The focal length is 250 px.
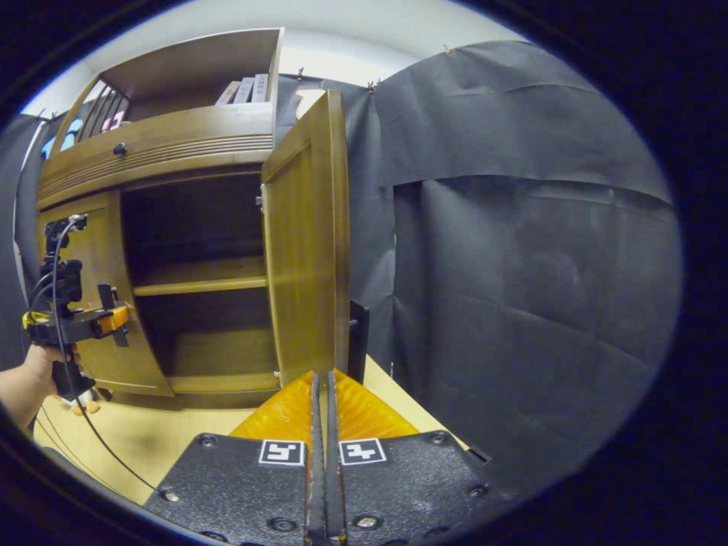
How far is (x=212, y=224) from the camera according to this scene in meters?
0.55

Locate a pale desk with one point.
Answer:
(136,433)

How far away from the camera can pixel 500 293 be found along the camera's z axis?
60.8 centimetres

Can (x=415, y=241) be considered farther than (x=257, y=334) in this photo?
Yes

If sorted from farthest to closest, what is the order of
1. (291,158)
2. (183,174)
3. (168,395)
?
1. (168,395)
2. (183,174)
3. (291,158)

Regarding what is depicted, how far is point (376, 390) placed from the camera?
586 mm

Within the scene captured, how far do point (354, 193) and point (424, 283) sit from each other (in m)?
0.52

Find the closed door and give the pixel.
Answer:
(91,299)

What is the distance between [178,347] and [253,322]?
266 millimetres

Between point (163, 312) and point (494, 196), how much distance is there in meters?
1.07

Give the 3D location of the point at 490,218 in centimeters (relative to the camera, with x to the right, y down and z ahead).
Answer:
(35.9, -16.9, 60.2)

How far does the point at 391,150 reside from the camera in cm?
90.2

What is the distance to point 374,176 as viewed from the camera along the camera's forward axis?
1.01m

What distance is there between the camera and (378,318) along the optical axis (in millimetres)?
1191

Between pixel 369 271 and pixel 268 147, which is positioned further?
pixel 369 271

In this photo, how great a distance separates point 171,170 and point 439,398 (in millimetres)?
1114

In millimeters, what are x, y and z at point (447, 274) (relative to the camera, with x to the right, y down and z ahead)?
(271, 3, 760)

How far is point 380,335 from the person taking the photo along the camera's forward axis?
4.014 ft

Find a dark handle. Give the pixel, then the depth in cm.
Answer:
[358,330], 49.4 cm

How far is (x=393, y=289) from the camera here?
1.16 meters
